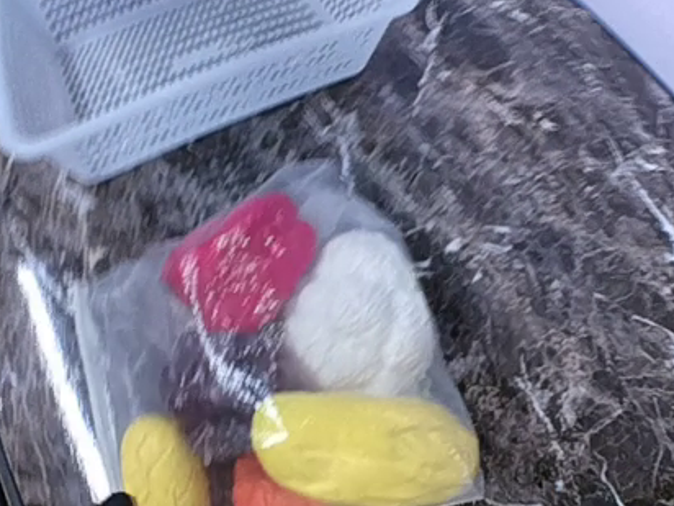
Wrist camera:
Query: Someone meant to say 'the right one' of the lumpy yellow fruit located at (347, 451) and the red pepper located at (239, 267), as the camera sees them, but said 'the left one' by mistake. Which did they intend, the lumpy yellow fruit located at (347, 451) or the red pepper located at (239, 267)?
Result: the lumpy yellow fruit
Query: Sorting by position in the frame with the highest in the image listed first, which of the red pepper located at (239, 267) or the lumpy yellow fruit located at (347, 451) comes first?
Result: the red pepper
Query: Which way should I slide the crop box to centre the bag located at (234, 344), right or left?
Result: left
Query: On a mirror-reversed display of this view, which side of the red pepper located at (239, 267) would the lumpy yellow fruit located at (347, 451) show up on, right or left?
Result: left
Query: Using the usual image convention with the origin at the top-left corner, which has a smaller row index: the lumpy yellow fruit located at (347, 451) or the red pepper located at (239, 267)?
Result: the red pepper
Query: The bag located at (234, 344) is smaller than the red pepper located at (239, 267) in real life: true or false?
Result: false
